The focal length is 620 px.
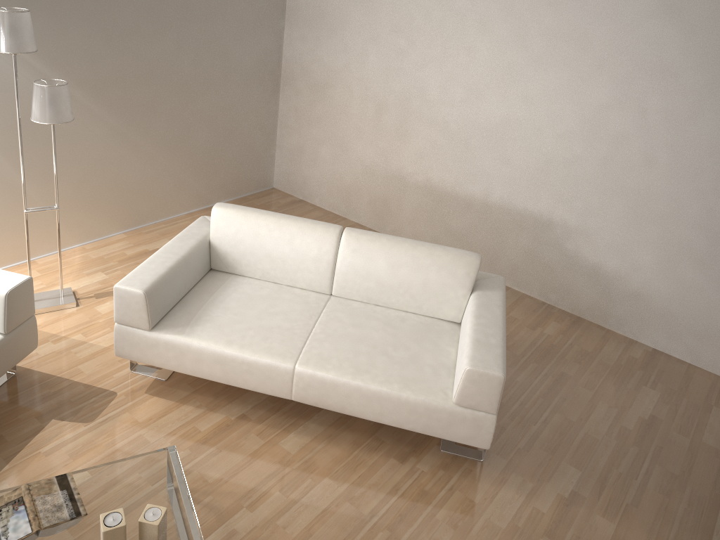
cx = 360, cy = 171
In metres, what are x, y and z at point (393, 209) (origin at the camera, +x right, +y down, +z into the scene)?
(0.27, 0.31, 4.89)

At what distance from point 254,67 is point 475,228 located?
2217 mm

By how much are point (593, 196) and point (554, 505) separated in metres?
1.92

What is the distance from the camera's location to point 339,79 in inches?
196

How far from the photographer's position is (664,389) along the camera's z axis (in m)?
3.47

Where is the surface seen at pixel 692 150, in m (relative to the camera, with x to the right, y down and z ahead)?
(1.90, -0.12, 3.50)

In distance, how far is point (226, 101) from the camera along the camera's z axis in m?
4.94

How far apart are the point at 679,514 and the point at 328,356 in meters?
1.65

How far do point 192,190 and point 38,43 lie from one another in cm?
166

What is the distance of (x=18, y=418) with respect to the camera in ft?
8.96

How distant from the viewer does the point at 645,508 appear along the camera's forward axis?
2658mm

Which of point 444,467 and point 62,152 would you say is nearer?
point 444,467

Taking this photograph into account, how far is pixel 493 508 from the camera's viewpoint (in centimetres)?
256

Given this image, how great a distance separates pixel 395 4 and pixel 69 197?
104 inches

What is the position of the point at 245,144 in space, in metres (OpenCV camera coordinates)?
(-0.97, -0.23, 5.25)

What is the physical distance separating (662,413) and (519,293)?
1236mm

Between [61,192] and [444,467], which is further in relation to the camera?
[61,192]

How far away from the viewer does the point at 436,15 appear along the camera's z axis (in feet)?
14.2

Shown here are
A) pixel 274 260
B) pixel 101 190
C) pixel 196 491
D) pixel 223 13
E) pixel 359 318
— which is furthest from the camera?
pixel 223 13

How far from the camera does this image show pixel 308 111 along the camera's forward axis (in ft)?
17.2

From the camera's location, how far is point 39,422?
273 centimetres

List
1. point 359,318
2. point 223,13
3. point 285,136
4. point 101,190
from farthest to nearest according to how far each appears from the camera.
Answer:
point 285,136
point 223,13
point 101,190
point 359,318
